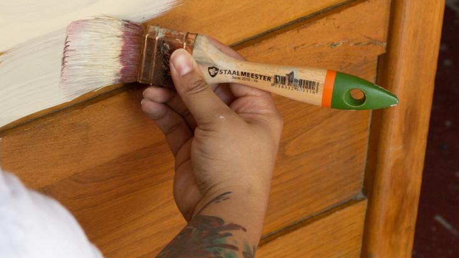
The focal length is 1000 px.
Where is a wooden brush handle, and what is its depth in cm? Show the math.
Location: (291, 80)
Edge pixels: (193, 55), (396, 102)
Apparent span = sqrt((396 - 193)**2 + (102 - 55)**2) = 208 px
Real span ~ 14.2 cm
Depth = focal length * real span / apparent span = 1000 * 14.2 / 208 = 68.3 cm
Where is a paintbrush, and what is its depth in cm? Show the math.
Location: (151, 59)
Edge pixels: (66, 46), (397, 99)
Apparent span = sqrt((397 - 66)**2 + (99 - 46)**2) = 335 px
Real span ~ 22.7 cm
Depth = focal length * real span / apparent span = 1000 * 22.7 / 335 = 67.8 cm
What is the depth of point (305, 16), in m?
0.786
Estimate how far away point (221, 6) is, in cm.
72.4
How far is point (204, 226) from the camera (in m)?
0.665
